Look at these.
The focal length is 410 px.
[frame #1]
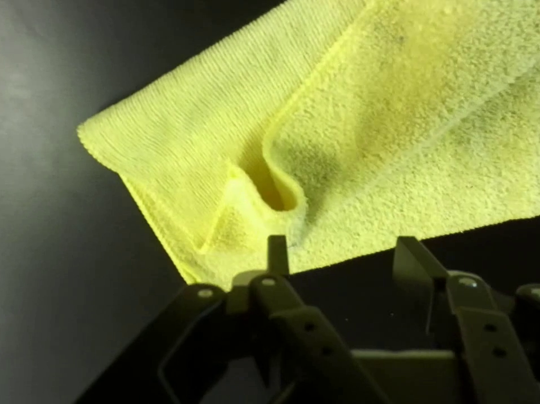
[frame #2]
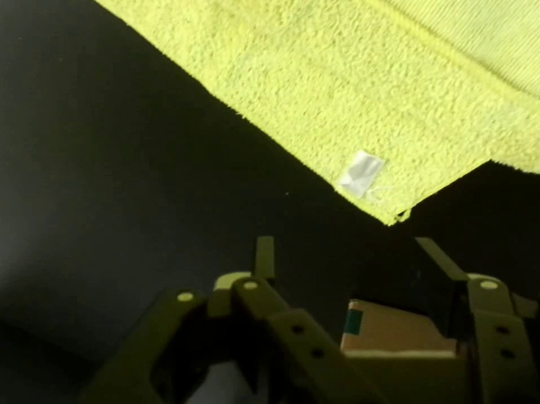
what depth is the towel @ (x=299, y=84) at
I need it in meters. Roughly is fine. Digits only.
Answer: 0.26
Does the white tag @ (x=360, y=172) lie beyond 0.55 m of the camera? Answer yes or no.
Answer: No.
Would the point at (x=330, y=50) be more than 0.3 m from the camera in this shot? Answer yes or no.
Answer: No.
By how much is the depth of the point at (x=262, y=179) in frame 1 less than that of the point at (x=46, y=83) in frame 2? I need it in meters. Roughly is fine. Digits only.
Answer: 0.11
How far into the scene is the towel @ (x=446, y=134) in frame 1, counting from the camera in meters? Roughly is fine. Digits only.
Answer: 0.20
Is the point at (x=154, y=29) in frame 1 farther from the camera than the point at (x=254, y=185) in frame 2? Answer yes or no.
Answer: No.
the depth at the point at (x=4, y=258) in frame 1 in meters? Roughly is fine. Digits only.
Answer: 0.26
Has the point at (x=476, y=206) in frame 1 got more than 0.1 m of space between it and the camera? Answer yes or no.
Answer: Yes.
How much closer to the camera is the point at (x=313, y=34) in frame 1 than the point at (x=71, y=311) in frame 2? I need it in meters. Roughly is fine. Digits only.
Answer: 0.35
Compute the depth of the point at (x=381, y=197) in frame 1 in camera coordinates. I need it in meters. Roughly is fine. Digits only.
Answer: 0.22
